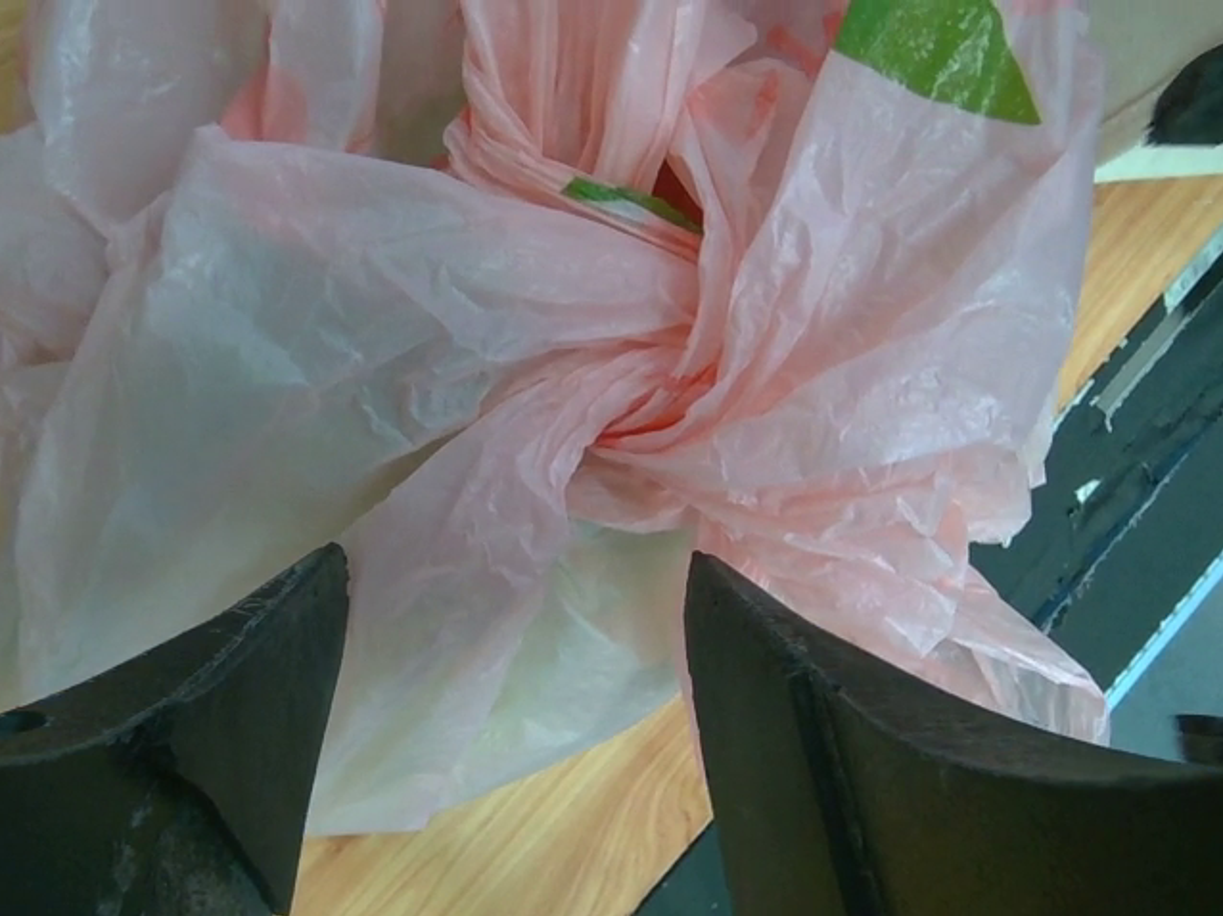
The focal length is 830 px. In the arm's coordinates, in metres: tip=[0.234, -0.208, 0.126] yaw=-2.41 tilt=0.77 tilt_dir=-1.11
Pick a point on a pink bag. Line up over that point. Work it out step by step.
Pink bag: at (587, 353)
Spot straight below the gripper: (513, 564)
Gap right in the picture ≈ 0.008 m
Gap up in the picture ≈ 0.039 m
Picture right, in the arm's axes = (cos(yaw), sin(yaw)) = (cos(-2.41), sin(-2.41)) = (-0.744, -0.668)
Picture up, in the arm's axes = (-sin(yaw), cos(yaw)) = (0.668, -0.744)
Move = gap right × picture right + gap up × picture up = 0.008 × (-0.744, -0.668) + 0.039 × (0.668, -0.744) = (0.020, -0.034) m
Target = tip + move = (0.234, -0.208) + (0.020, -0.034) = (0.254, -0.242) m
Distance to move = √(0.020² + (-0.034)²) = 0.039 m
Lined up to begin with (within 0.02 m)? 0.039 ≥ 0.02, so no
